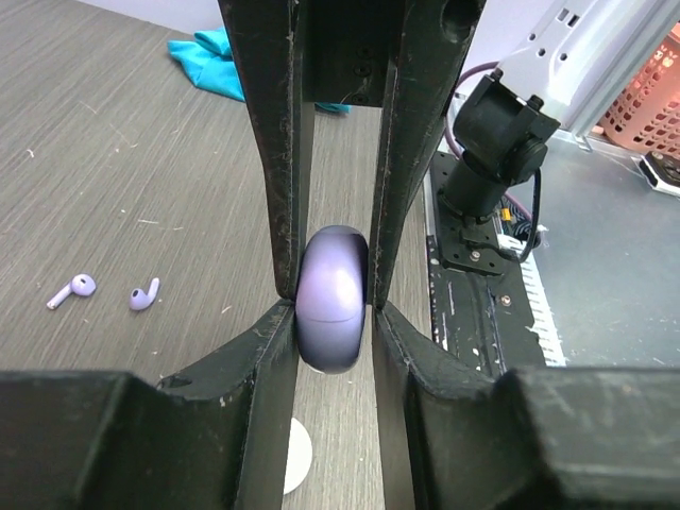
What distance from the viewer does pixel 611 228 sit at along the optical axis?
54.8 cm

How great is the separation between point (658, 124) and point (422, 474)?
83.5 centimetres

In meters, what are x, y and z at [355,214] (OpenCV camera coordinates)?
(0.016, -0.045, 0.443)

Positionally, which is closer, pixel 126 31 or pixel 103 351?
pixel 103 351

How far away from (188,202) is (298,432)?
0.238 m

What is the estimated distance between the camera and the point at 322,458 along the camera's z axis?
27.5 centimetres

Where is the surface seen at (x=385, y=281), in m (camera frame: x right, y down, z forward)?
(0.013, 0.007, 0.119)

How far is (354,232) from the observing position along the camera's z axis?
13.4 centimetres

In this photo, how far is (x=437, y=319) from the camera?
1.237ft

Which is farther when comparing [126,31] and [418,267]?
[126,31]

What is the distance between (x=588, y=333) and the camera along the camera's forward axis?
0.413 m

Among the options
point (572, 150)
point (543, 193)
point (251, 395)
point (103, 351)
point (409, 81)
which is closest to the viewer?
point (251, 395)

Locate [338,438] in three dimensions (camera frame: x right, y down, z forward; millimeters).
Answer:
(-1, 126, 287)

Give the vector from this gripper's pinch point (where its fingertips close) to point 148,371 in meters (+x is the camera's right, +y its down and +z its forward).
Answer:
(-0.129, 0.062, 0.134)

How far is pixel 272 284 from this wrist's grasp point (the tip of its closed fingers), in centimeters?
21.5

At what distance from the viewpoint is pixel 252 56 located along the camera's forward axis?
98mm

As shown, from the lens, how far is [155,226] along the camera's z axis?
14.40 inches

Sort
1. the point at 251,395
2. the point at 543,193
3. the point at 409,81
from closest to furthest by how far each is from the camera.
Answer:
the point at 251,395 → the point at 409,81 → the point at 543,193

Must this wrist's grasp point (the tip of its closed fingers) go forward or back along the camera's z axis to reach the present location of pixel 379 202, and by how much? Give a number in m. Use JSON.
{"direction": "back", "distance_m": 0.038}

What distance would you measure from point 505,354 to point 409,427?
33.1 centimetres

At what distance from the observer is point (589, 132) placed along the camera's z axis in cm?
72.0

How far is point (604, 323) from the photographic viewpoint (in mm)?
426

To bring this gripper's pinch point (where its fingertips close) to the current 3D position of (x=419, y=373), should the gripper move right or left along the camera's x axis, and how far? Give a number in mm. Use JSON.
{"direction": "right", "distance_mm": 17}

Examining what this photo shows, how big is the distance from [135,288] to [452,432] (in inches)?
12.66

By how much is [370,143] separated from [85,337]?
388mm

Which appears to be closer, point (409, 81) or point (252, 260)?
point (409, 81)

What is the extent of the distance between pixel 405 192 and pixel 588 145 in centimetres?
73.8
